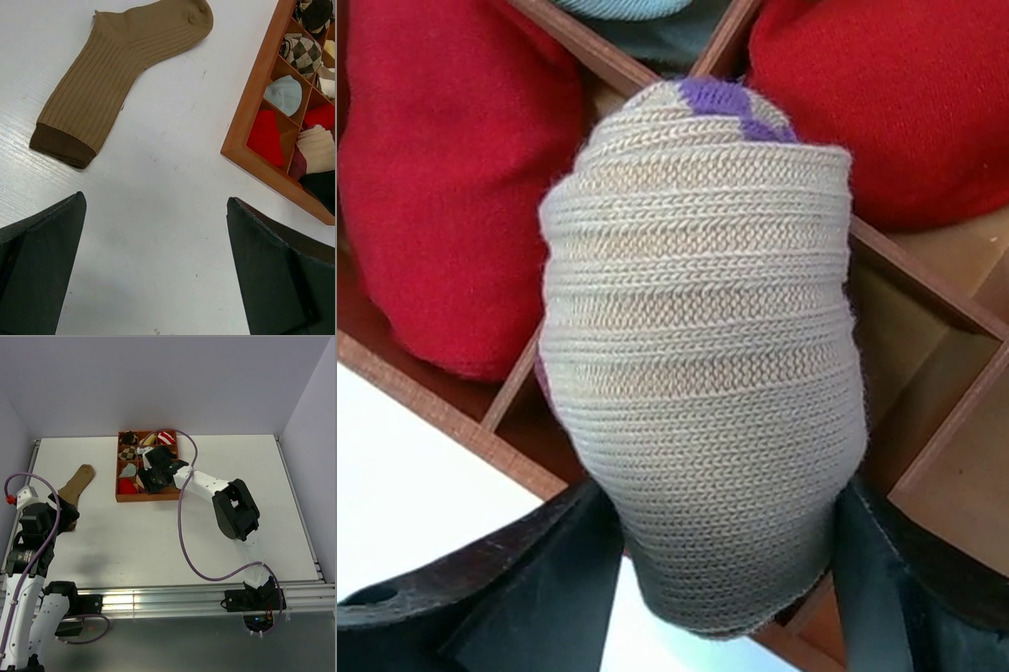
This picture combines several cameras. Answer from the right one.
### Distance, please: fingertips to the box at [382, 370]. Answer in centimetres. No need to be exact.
8 cm

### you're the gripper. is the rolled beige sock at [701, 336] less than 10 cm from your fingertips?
Yes

